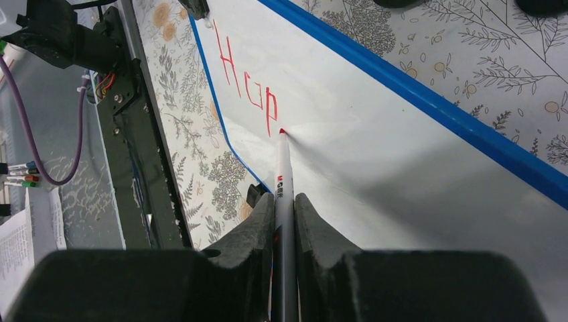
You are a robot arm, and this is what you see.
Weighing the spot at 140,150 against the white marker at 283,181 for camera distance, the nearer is the white marker at 283,181.
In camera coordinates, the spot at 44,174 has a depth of four hundred eighteen millimetres.
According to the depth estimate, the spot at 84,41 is four hundred thirty-nine millimetres from the camera.
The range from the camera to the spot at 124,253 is thirty-four millimetres.
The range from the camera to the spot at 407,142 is one hundred eight millimetres.
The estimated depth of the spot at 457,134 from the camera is eighty-nine millimetres.
